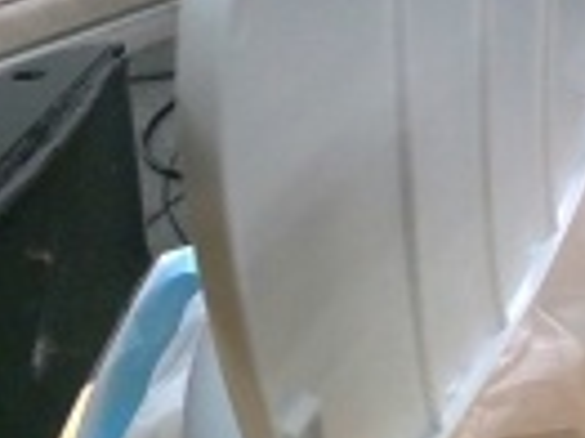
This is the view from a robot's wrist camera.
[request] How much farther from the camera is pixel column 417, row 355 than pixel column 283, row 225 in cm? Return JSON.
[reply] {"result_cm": 6.0}
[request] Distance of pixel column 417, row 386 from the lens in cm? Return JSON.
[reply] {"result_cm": 19.0}
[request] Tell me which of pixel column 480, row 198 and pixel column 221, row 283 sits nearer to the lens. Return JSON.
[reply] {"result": "pixel column 221, row 283"}
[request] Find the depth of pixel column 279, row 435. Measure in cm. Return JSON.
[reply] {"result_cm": 13.8}
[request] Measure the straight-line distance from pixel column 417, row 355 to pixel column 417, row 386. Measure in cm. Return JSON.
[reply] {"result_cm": 0.8}
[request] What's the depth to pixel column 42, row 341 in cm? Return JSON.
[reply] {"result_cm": 8.7}
